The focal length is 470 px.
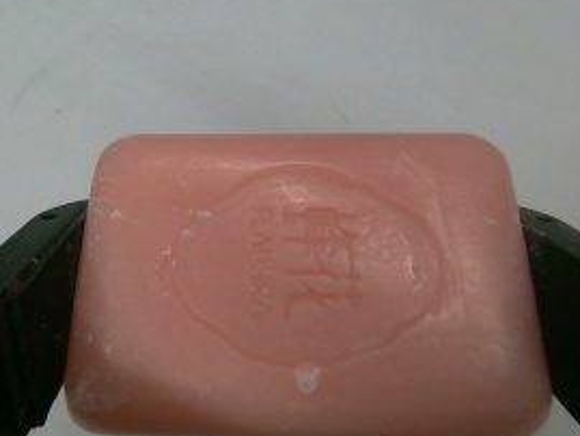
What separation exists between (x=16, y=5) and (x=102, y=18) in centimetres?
4.0

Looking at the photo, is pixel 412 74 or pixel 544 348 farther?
pixel 412 74

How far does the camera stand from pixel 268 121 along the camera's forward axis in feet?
0.498

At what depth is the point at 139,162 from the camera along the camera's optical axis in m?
0.082

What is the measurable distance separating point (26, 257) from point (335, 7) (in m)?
0.144

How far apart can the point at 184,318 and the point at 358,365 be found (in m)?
0.028

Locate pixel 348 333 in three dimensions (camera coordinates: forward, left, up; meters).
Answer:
(0.073, -0.009, -0.018)

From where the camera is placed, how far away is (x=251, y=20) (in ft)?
0.558

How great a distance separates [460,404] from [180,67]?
0.137 meters

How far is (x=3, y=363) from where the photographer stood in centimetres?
6.1

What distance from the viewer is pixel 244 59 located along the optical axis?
163 millimetres

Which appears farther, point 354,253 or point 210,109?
point 210,109

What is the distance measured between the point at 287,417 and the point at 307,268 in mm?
22

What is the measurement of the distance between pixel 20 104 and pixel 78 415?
0.129 m

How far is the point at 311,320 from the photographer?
7.3 cm

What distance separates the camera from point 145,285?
74 mm

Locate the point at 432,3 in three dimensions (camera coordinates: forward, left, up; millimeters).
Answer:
(171, -51, 77)

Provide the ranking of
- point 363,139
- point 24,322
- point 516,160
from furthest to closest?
1. point 516,160
2. point 363,139
3. point 24,322

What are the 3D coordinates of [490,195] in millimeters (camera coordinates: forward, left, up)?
(82, -34, 4)

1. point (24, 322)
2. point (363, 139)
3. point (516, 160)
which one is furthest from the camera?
point (516, 160)

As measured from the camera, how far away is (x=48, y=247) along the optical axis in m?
0.073

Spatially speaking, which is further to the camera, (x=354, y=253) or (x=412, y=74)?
(x=412, y=74)

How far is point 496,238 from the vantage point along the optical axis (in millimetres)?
80
